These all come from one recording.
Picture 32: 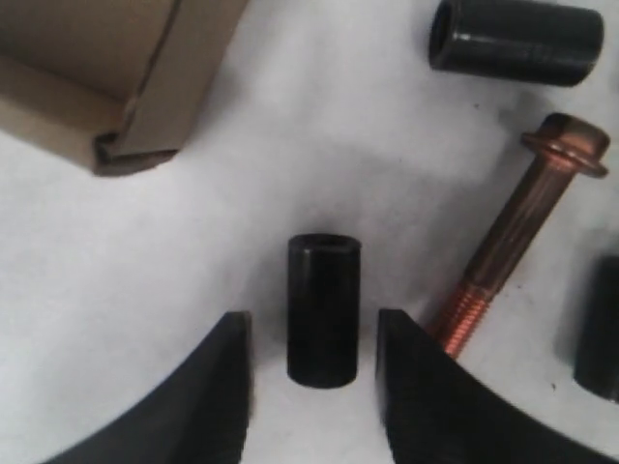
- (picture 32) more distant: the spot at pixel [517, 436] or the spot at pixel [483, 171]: spot at pixel [483, 171]
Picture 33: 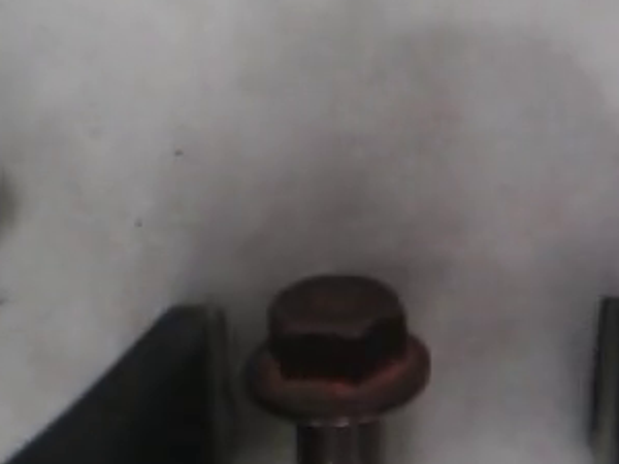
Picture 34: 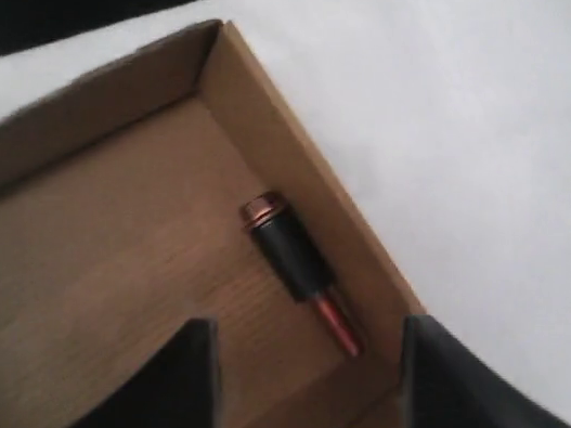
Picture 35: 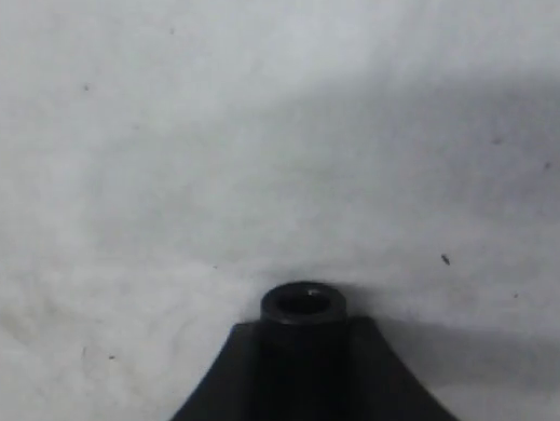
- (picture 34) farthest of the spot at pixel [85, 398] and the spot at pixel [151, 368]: spot at pixel [85, 398]
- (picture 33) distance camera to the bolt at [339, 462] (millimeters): 117
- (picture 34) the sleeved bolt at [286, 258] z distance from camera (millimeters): 203
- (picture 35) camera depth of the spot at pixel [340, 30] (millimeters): 102
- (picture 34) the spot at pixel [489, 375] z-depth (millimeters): 88
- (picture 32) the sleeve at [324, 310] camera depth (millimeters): 122
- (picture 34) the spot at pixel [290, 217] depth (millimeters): 205
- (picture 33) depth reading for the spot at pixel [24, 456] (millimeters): 89
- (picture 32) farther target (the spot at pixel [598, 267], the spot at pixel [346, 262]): spot at pixel [598, 267]
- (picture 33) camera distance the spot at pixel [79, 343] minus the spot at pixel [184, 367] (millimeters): 21
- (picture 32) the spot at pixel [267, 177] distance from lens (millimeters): 132
